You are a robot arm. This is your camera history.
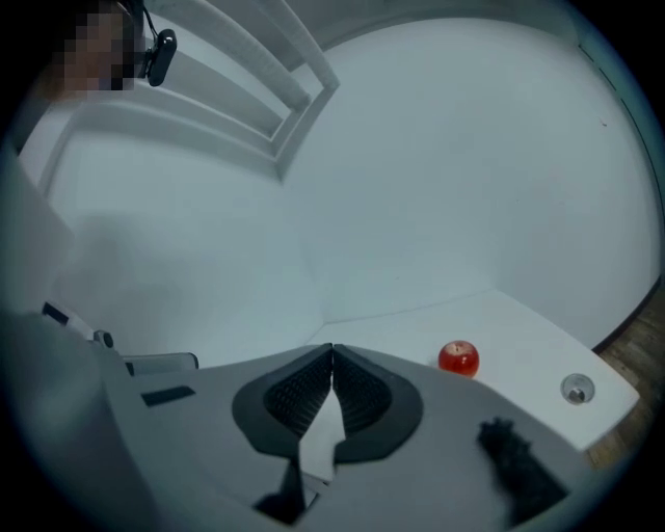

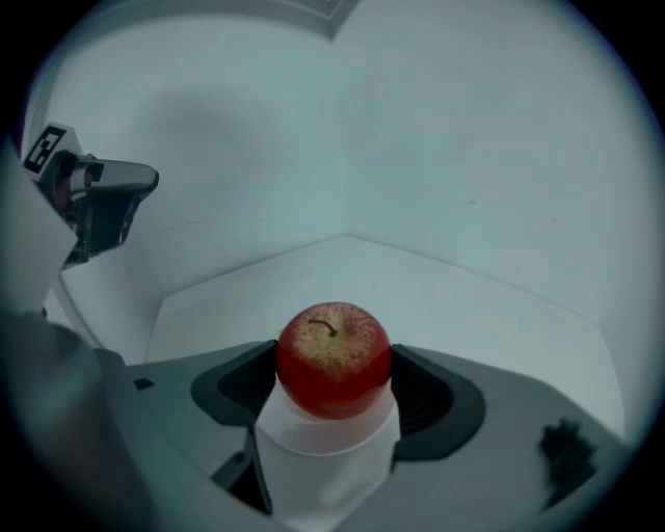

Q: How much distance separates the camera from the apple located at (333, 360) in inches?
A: 2.5 inches
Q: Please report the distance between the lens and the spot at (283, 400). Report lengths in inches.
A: 4.7 inches
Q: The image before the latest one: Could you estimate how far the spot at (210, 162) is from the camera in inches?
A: 17.5 inches
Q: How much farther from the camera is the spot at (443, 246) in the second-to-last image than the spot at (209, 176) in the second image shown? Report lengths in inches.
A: 9.2 inches
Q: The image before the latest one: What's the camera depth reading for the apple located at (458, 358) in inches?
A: 8.4 inches
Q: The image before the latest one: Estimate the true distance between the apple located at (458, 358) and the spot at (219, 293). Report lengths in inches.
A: 23.7 inches
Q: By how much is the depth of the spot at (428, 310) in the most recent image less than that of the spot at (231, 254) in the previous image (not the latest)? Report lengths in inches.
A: 10.0 inches
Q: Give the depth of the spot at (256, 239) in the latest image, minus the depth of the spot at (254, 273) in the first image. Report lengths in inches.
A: -4.3 inches
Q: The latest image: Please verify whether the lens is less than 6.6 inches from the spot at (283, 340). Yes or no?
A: yes
